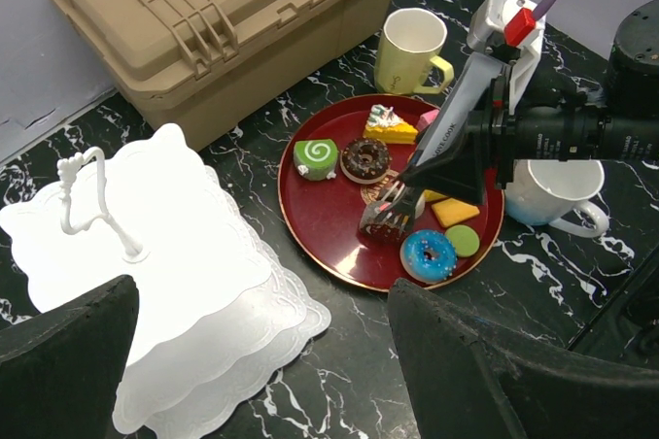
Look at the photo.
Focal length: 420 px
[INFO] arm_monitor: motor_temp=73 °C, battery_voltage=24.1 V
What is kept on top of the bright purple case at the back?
The case at the back is tan rather than purple, and nothing can be seen resting on its visible part.
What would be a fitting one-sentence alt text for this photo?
A robot arm holding a utensil reaches over a plate of colourful toy-like sweets on a black marbled surface, beside a white tiered stand.
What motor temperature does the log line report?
73 °C
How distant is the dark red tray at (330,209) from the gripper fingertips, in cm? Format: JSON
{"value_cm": 44.3}
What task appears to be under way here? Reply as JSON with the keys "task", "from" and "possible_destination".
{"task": "picking up a sweet with a utensil", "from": "round red plate", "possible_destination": "white tiered stand"}
